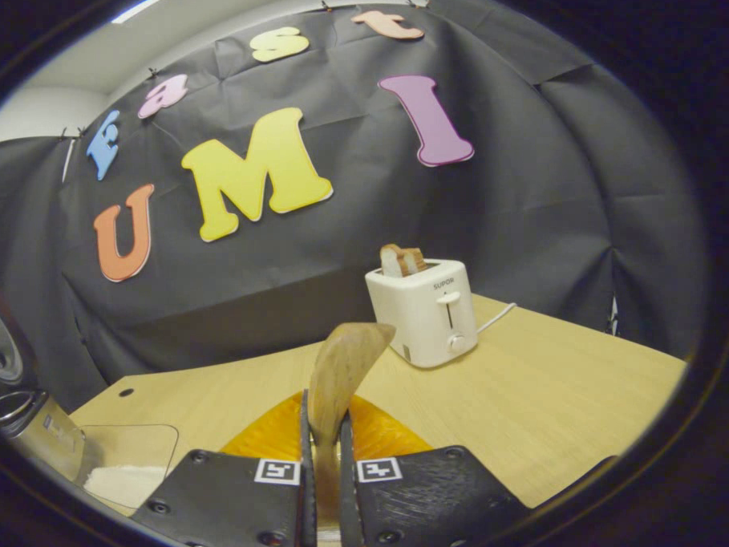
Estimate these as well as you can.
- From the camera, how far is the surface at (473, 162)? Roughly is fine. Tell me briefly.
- Seen from the camera, the surface at (473, 162) lies at a depth of 56 cm.
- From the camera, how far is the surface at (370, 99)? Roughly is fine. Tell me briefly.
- Seen from the camera, the surface at (370, 99) lies at a depth of 52 cm.
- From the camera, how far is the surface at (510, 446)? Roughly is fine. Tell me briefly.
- Seen from the camera, the surface at (510, 446) lies at a depth of 18 cm.
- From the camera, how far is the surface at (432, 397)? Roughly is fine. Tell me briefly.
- Seen from the camera, the surface at (432, 397) lies at a depth of 32 cm.
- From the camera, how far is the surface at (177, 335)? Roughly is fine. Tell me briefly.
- Seen from the camera, the surface at (177, 335) lies at a depth of 58 cm.
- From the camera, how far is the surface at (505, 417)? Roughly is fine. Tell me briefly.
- Seen from the camera, the surface at (505, 417) lies at a depth of 23 cm.
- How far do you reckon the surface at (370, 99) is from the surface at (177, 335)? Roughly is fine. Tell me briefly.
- The estimated distance from the surface at (177, 335) to the surface at (370, 99) is 88 cm.
